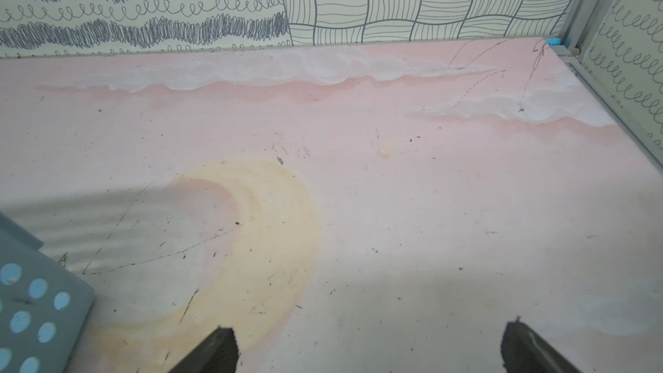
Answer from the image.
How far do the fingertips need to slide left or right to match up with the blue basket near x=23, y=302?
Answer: left: 6.3 in
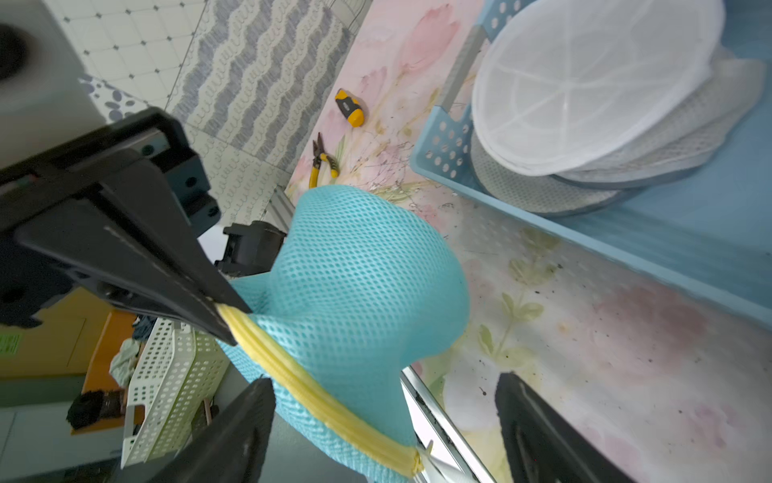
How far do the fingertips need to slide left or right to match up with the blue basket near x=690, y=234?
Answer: right: 8.5 in
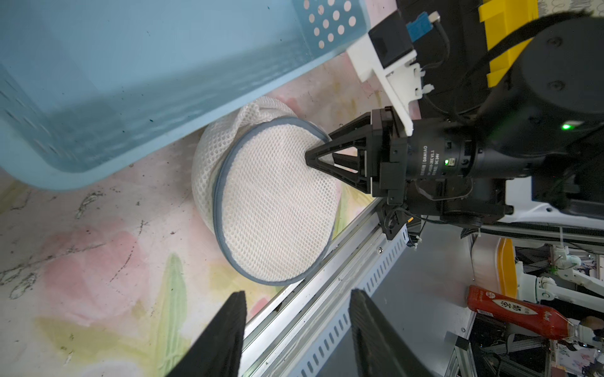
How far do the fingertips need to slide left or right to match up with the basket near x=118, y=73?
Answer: left: 5.6 in
